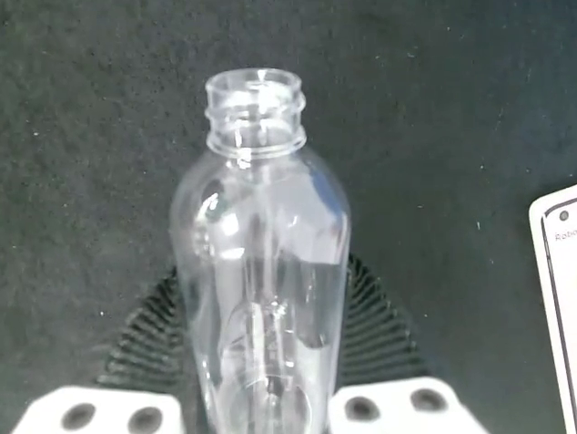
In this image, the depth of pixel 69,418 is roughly 74 millimetres.
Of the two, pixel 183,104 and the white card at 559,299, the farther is the white card at 559,299.
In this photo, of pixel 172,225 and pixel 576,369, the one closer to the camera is pixel 172,225.
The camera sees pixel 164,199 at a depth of 181 millimetres.
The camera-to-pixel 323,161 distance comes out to 186 millimetres.
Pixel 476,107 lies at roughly 190 millimetres from the camera.
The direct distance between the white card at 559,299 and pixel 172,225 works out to 190 millimetres.
